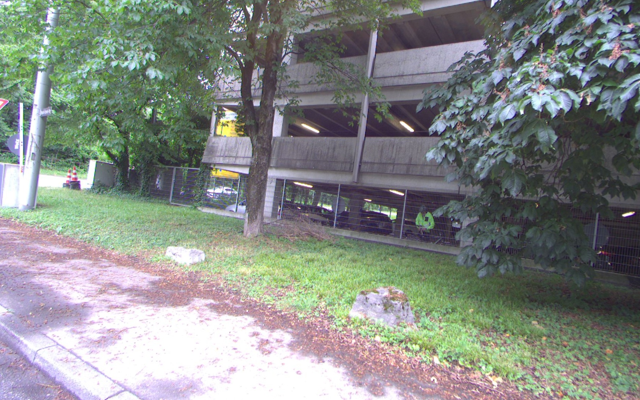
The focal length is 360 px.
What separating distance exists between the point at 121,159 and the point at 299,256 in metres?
16.2

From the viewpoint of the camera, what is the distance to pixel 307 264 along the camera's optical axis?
267 inches

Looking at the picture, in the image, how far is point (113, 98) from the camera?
6.98m

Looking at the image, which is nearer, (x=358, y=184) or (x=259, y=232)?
(x=259, y=232)

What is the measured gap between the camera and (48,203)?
500 inches

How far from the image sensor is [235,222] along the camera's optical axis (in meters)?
13.2

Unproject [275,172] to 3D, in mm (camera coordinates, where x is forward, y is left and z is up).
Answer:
(14801, 1803, 1079)

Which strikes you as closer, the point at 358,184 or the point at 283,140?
the point at 358,184

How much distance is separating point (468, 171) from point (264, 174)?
5286mm

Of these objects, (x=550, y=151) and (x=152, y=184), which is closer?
(x=550, y=151)

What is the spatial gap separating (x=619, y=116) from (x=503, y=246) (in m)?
2.70

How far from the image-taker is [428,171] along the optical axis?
11169 millimetres

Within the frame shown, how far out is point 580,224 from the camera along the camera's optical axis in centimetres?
478

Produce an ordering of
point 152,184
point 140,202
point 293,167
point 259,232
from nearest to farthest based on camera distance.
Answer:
point 259,232
point 293,167
point 140,202
point 152,184

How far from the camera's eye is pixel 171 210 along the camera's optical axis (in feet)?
48.5

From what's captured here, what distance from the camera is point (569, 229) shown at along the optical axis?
429cm

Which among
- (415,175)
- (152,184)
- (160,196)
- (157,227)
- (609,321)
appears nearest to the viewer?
(609,321)

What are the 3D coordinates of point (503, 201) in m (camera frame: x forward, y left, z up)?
(5.40, -2.77, -0.02)

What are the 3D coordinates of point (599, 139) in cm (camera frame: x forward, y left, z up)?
(383, -300, 63)

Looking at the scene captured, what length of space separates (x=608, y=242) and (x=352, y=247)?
246 inches

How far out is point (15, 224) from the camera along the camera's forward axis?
28.4 ft

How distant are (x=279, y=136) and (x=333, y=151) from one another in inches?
111

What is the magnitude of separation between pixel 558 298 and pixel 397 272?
2.61 metres
